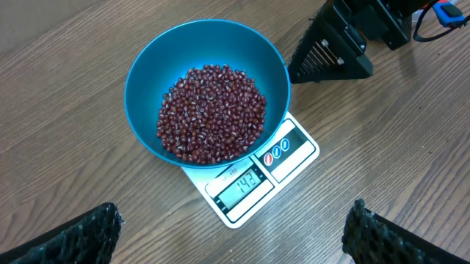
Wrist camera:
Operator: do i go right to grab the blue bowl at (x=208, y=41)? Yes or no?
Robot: no
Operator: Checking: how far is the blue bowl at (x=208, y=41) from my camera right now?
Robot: roughly 28.9 cm
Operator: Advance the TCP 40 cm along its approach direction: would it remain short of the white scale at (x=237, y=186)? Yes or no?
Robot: no
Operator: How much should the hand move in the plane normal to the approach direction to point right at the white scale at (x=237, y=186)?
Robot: right 0.2 cm, down 11.5 cm
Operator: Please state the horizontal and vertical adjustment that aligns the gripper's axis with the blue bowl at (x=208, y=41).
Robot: left 3.4 cm, up 4.4 cm
